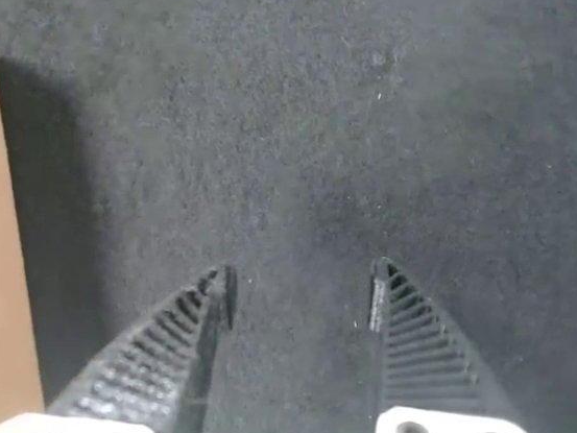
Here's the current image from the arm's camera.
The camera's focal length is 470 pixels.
[request] camera to the point at (x=487, y=136) distance pls
[reply] Approximately 17.9 centimeters
[request] Could you estimate how far the point at (x=42, y=278) is from the camera?
[reply] Approximately 18.1 centimeters
[request] How far is the point at (x=127, y=52) from me, looking through this camera?
[reply] Approximately 18.9 centimeters
[request] I'd like the distance from the camera to the point at (x=225, y=409).
[reply] Approximately 17.3 centimeters
[request] the depth at the point at (x=2, y=157)?
[reply] Approximately 18.2 centimeters
[request] The point at (x=543, y=37) is how far from the camera?
[reply] Approximately 18.1 centimeters
